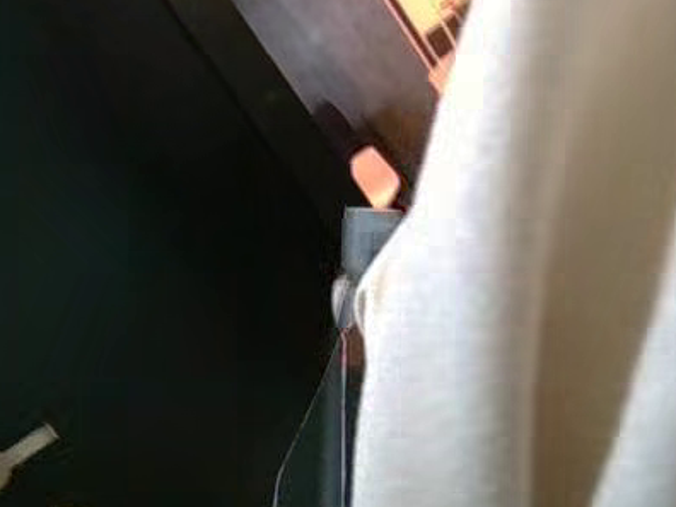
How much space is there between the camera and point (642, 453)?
0.178 feet

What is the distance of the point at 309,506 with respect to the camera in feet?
0.231

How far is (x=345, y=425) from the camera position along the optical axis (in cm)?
7.6

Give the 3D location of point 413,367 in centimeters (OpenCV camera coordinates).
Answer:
(0.6, 1.0, 5.7)

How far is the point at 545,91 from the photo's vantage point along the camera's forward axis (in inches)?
2.14

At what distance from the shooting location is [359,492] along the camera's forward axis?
0.061 metres

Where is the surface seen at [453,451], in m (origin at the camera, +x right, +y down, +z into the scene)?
(0.009, 0.016, 0.055)

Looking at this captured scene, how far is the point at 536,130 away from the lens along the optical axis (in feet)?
0.179

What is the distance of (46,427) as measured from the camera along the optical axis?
3.196 ft

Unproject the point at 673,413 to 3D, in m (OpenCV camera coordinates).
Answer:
(0.026, 0.012, 0.053)

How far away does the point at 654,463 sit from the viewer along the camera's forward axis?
0.177ft

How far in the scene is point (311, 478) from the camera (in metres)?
0.071
